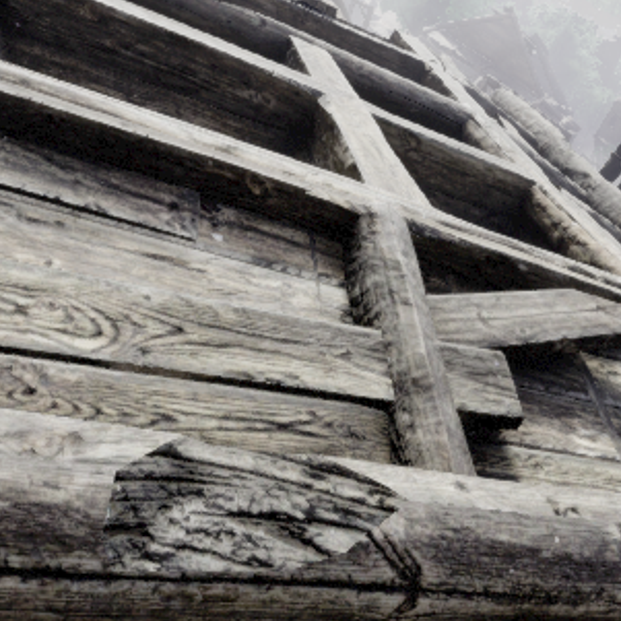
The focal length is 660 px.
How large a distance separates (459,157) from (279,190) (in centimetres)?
308

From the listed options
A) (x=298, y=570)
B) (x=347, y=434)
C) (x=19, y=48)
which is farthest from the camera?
(x=19, y=48)

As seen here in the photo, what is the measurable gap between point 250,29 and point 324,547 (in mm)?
6550

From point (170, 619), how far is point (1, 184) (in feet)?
6.53

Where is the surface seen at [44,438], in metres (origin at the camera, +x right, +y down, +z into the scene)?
(-0.63, 0.33, 1.75)

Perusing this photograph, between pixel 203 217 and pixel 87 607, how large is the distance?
208cm

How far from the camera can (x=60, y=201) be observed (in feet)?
10.0

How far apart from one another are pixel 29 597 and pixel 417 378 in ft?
5.32

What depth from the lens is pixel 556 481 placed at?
279 centimetres

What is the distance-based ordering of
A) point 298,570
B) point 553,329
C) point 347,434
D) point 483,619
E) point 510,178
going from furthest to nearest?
point 510,178
point 553,329
point 347,434
point 483,619
point 298,570

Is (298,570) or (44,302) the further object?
(44,302)

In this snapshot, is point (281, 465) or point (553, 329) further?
point (553, 329)

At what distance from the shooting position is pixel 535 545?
192cm

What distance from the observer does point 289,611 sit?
5.63ft

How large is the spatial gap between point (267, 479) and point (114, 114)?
6.91 feet

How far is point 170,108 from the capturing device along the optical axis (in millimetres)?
5657

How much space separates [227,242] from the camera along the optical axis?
3.29 meters

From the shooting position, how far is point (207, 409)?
2.44 metres

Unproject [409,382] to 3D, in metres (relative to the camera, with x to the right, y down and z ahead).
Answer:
(0.41, 0.30, 2.71)

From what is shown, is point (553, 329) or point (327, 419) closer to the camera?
point (327, 419)

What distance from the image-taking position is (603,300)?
12.2 ft

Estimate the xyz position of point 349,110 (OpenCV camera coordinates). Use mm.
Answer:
(360, -1510, 5584)

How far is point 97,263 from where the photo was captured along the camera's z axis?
2.89 meters
